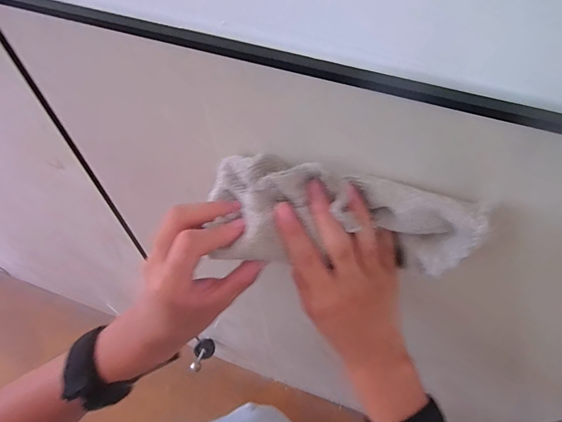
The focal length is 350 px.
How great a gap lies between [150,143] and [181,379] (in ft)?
2.011

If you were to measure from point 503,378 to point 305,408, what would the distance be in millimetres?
440

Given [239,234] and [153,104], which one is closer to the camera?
[239,234]

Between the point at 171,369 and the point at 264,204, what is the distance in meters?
0.748

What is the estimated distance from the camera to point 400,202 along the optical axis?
0.216 m

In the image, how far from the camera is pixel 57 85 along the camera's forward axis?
0.348 m

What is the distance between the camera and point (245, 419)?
436 millimetres

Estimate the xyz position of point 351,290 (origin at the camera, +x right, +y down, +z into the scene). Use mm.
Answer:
(51, 57, 249)

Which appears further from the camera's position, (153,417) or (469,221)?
(153,417)

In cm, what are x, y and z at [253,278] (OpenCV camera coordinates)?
(-2.1, 5.3, 27.6)

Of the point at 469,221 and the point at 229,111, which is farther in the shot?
the point at 229,111

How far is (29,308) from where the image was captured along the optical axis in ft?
3.608

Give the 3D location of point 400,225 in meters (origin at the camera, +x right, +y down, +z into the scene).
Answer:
(0.079, 0.009, 0.223)

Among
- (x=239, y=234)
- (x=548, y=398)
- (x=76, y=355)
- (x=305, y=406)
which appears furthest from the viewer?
(x=305, y=406)

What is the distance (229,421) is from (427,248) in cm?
36.3

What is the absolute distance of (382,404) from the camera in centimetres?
26.8

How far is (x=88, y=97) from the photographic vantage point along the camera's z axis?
14.95 inches

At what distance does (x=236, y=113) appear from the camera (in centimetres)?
50.0

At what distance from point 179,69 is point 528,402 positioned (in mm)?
623

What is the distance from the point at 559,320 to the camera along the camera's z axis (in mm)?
402

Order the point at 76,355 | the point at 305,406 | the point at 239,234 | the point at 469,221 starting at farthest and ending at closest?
1. the point at 305,406
2. the point at 76,355
3. the point at 239,234
4. the point at 469,221

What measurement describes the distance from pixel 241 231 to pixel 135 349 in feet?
0.433

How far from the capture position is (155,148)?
47.0 cm
